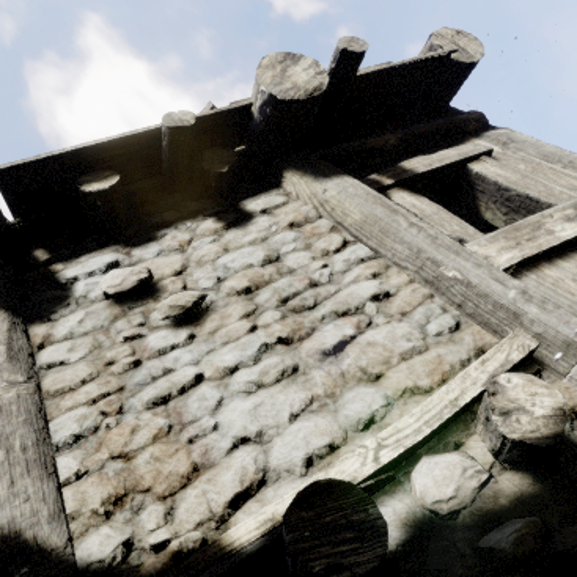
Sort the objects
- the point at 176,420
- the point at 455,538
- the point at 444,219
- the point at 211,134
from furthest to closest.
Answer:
the point at 211,134
the point at 444,219
the point at 176,420
the point at 455,538

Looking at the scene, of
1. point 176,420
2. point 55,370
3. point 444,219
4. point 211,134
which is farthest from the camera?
point 211,134

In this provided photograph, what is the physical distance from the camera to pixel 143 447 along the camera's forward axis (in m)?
2.17

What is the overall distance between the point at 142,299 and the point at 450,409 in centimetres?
188

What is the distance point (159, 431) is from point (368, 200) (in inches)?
84.9

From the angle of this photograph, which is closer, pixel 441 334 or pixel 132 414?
pixel 132 414

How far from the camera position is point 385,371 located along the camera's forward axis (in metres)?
2.47

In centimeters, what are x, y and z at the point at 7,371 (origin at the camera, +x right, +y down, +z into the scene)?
(-136, 40, 241)

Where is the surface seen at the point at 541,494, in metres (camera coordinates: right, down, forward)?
(0.97, 0.79, 1.93)

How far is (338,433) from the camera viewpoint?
7.18ft

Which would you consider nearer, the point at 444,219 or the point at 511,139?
the point at 444,219

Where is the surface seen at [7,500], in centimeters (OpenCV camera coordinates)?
(-105, 79, 186)

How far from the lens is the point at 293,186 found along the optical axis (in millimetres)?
3989

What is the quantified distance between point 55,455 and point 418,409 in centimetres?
158

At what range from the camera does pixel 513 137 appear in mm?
4822

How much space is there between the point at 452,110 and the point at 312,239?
291cm

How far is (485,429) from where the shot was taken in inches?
82.1

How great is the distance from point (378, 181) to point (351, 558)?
3281 mm

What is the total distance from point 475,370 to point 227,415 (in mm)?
1165

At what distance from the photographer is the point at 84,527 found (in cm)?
188

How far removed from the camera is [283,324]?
9.20 ft

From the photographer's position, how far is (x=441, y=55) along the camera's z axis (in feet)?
15.9

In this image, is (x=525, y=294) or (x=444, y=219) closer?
(x=525, y=294)
